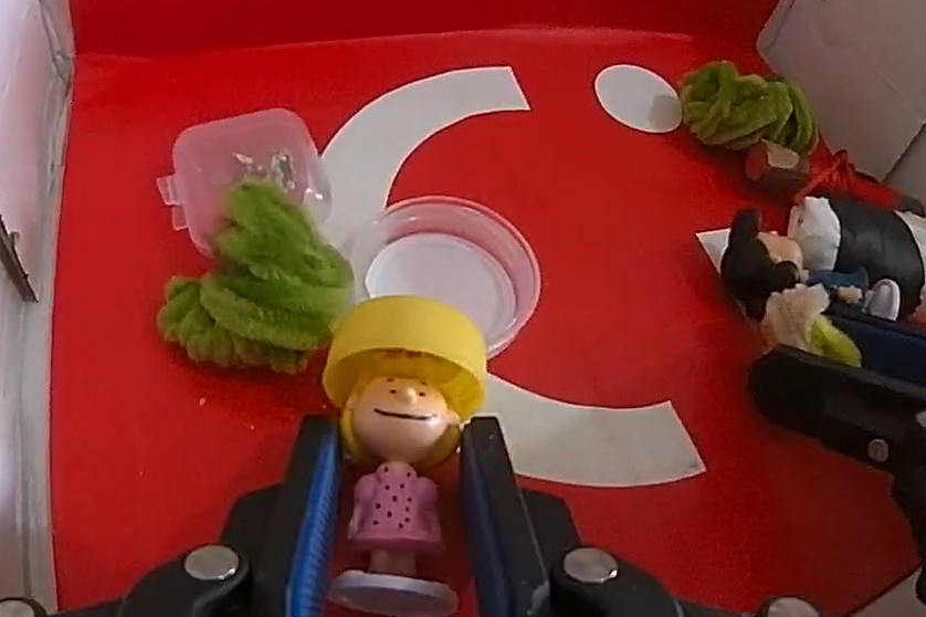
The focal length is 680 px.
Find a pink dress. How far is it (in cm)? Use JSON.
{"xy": [395, 500], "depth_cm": 11.1}
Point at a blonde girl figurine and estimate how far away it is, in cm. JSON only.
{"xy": [407, 359], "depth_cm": 11.8}
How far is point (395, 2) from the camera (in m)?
0.200
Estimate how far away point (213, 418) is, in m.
0.130
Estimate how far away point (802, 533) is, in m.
0.126
